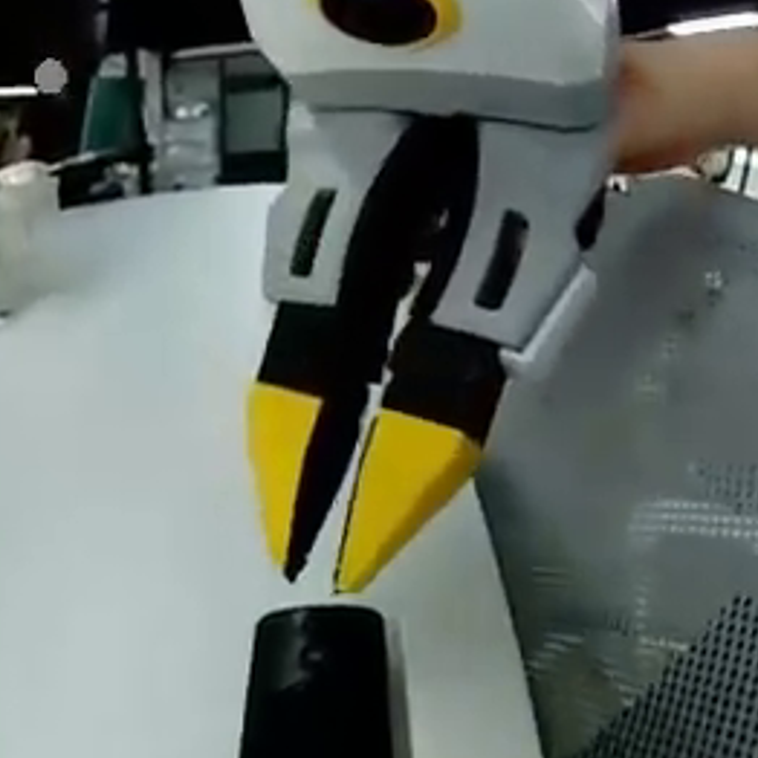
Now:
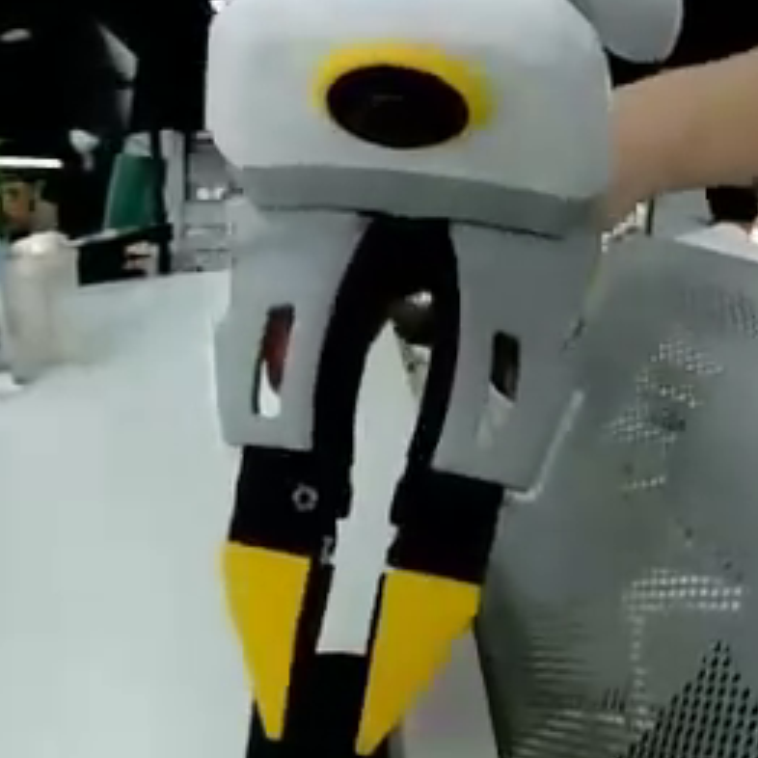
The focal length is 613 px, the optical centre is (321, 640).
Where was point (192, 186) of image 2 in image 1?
[171, 105]
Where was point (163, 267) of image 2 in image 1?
[144, 187]
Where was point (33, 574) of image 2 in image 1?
[26, 519]
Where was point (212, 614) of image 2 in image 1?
[216, 555]
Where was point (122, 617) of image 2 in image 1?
[123, 562]
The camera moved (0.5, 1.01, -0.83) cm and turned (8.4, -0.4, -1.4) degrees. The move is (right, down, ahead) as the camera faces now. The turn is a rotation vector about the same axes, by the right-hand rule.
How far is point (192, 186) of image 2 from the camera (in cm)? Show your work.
Same point in image 1: (171, 105)
Lens distortion: too large to triangulate
Depth by eye: about 449.9 cm
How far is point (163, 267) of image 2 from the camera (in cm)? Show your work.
Same point in image 1: (144, 187)
Lens distortion: too large to triangulate
Depth by eye: about 149.6 cm
